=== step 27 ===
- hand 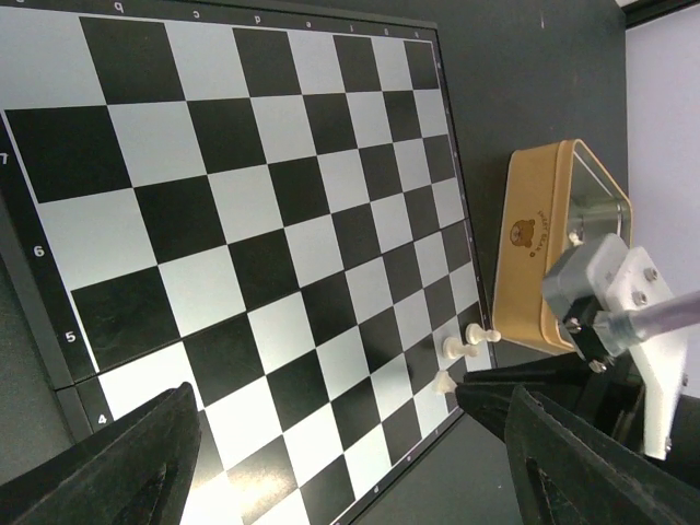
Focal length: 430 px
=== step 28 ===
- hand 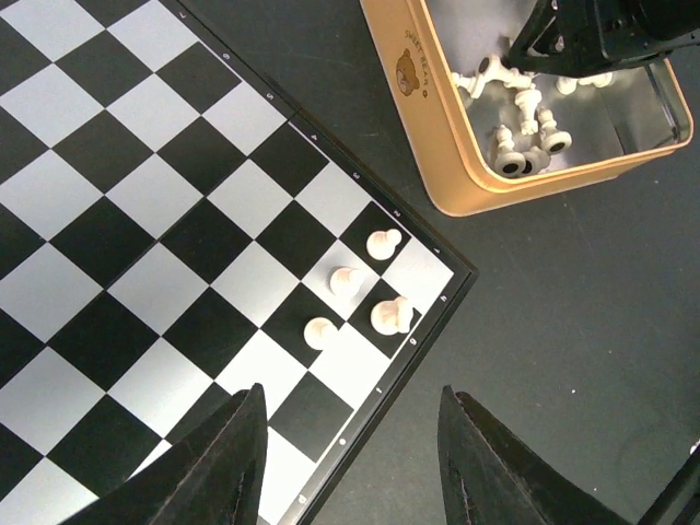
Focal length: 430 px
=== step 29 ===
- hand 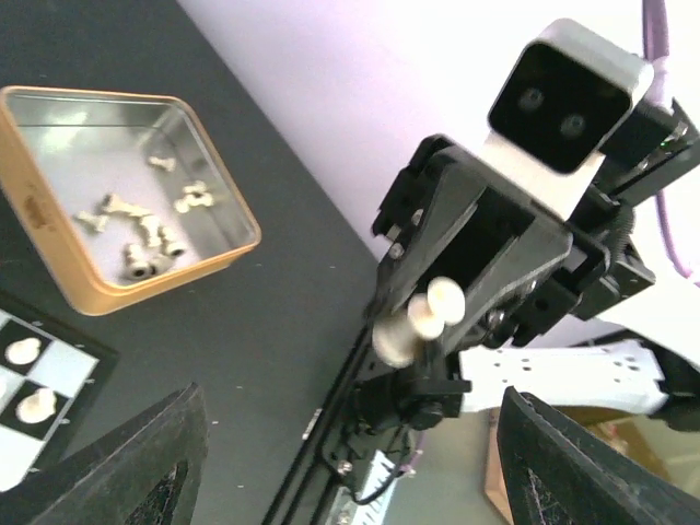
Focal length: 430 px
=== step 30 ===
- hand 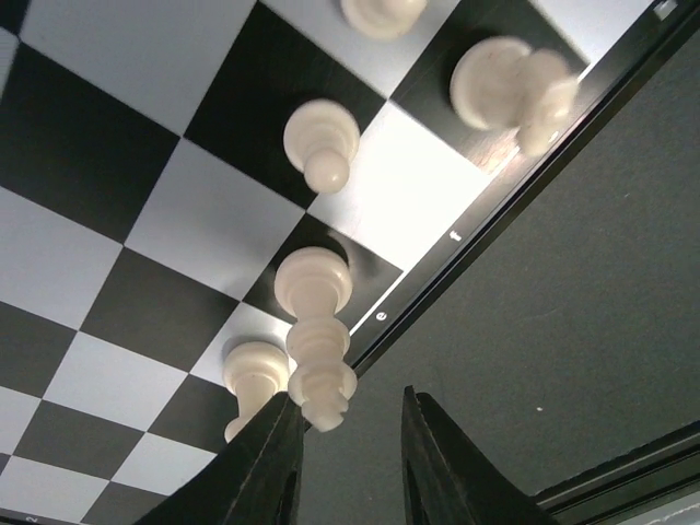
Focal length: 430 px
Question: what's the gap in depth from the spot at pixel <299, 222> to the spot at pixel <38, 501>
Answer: About 0.049 m.

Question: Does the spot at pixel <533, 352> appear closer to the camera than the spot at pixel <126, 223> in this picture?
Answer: No.

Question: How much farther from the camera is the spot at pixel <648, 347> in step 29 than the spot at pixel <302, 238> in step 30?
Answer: 0.327 m.

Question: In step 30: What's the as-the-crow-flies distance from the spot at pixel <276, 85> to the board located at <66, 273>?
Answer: About 0.070 m.

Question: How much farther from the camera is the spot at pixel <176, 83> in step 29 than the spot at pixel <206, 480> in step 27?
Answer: 0.366 m.

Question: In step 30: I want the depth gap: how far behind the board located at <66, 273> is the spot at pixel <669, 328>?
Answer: About 0.057 m.

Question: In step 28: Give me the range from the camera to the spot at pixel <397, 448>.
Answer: About 0.234 m.

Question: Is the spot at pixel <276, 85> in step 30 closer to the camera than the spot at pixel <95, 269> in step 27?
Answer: Yes.

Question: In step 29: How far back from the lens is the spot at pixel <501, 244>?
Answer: About 0.189 m.

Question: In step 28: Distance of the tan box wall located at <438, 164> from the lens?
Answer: About 0.254 m.

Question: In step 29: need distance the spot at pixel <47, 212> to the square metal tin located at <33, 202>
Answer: About 0.019 m.

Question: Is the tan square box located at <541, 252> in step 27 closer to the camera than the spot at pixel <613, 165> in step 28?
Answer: No.

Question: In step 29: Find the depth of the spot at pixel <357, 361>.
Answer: About 0.572 m.

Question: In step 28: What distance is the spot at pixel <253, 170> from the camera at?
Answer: About 0.225 m.

